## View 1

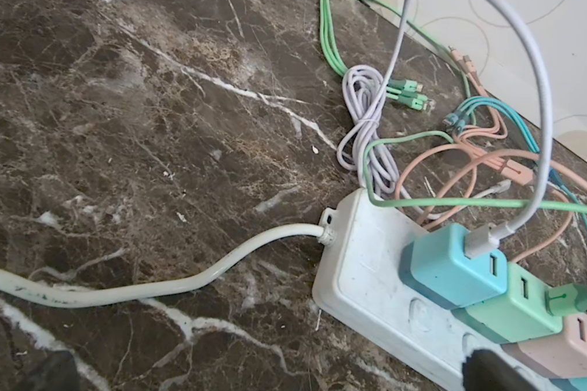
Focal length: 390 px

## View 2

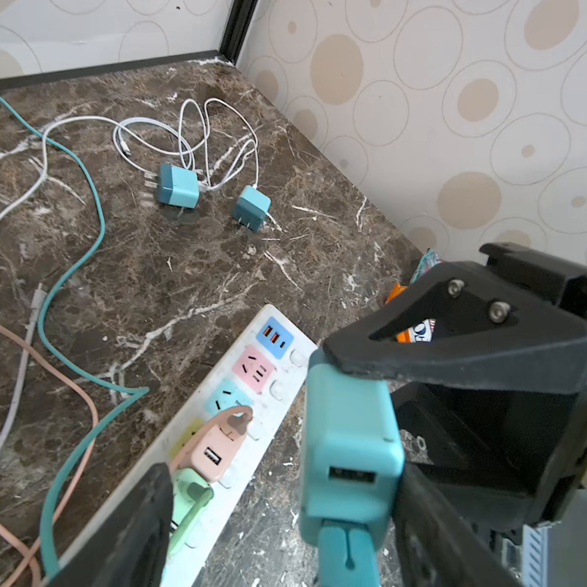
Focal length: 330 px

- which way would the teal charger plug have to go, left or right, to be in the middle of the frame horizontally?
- right
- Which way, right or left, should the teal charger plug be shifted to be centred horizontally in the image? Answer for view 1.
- left
